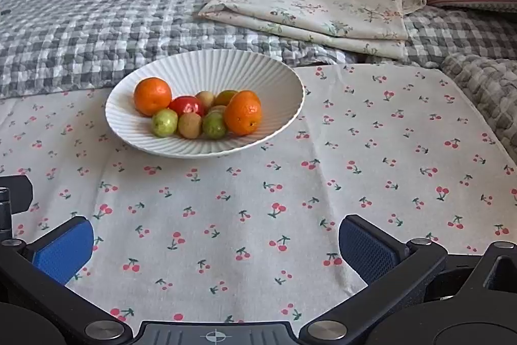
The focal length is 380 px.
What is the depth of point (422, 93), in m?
0.414
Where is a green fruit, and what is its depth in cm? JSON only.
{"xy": [164, 121], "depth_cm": 37.5}
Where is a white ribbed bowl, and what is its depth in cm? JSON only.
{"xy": [214, 71], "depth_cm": 48.3}
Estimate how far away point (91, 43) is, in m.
0.533
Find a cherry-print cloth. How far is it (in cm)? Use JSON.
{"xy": [231, 238], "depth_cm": 29.9}
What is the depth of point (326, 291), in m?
0.248
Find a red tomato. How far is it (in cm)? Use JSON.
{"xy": [186, 103], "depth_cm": 41.0}
